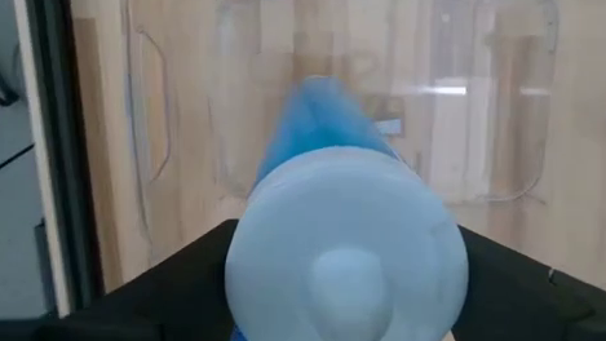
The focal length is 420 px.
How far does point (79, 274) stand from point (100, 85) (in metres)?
0.14

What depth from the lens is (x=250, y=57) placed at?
28.8 centimetres

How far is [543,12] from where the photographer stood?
10.67 inches

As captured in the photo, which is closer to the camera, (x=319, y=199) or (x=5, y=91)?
(x=319, y=199)

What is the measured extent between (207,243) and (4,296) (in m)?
1.61

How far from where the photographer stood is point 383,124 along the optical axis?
29.1 centimetres

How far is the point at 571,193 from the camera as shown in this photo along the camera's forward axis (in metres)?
0.29

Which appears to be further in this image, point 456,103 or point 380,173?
point 456,103

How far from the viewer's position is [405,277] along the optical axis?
79mm

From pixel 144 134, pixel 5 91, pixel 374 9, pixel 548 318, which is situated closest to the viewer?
pixel 548 318

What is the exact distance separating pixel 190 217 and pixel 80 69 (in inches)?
5.22

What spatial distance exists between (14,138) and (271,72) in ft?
4.05

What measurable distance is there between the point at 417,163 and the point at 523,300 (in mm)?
233

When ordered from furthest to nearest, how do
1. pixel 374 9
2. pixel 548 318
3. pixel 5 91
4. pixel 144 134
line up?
pixel 5 91, pixel 144 134, pixel 374 9, pixel 548 318

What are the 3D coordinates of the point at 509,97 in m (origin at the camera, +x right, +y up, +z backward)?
(0.140, 0.050, -0.283)

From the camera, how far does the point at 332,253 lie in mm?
78

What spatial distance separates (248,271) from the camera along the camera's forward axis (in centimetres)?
8.0

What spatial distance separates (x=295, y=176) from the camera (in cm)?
7.9

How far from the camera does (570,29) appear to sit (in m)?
0.27

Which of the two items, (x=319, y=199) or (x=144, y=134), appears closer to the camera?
(x=319, y=199)

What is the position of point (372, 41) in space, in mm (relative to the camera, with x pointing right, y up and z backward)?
(47, 87, -281)

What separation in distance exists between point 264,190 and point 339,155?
0.02 meters

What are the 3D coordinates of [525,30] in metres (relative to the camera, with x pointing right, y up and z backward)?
(0.146, 0.092, -0.274)
